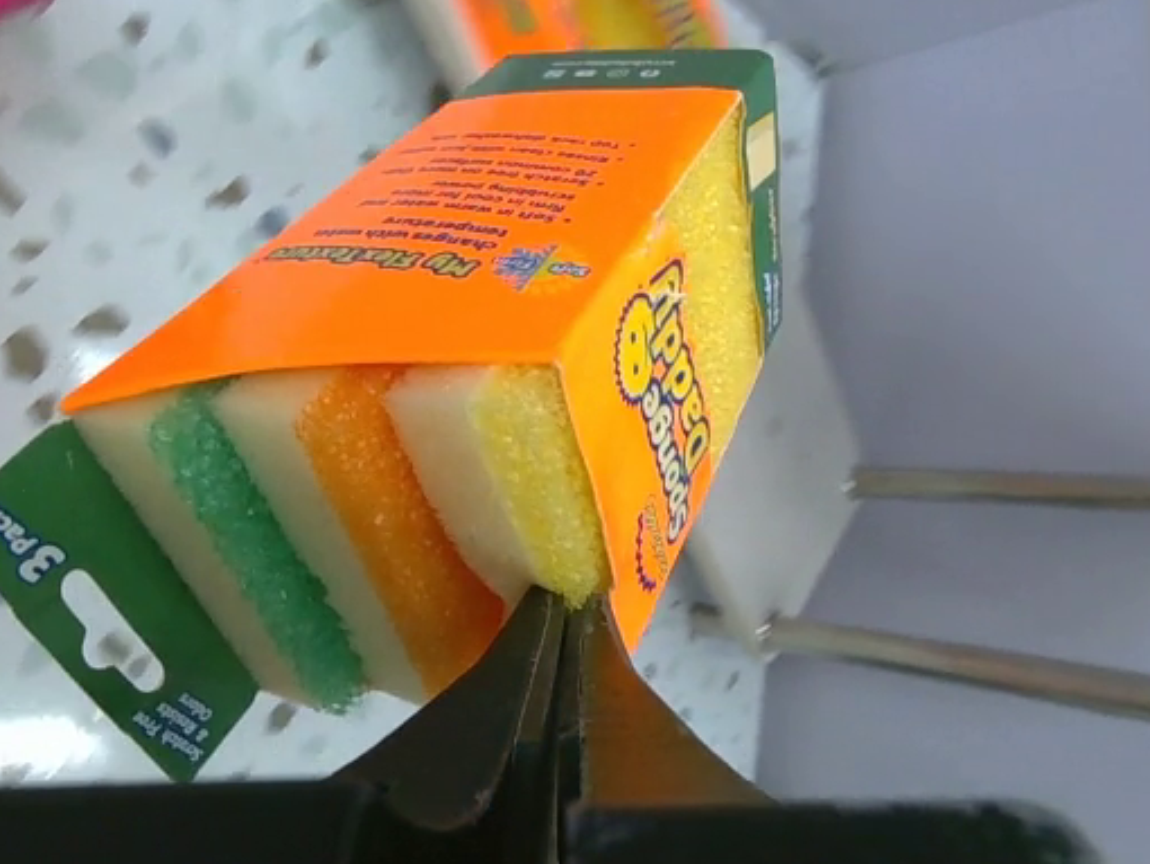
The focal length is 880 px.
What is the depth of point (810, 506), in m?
0.620
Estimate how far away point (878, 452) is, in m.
0.745
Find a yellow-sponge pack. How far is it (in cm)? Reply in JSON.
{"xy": [463, 393], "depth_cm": 11.3}
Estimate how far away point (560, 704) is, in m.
0.096
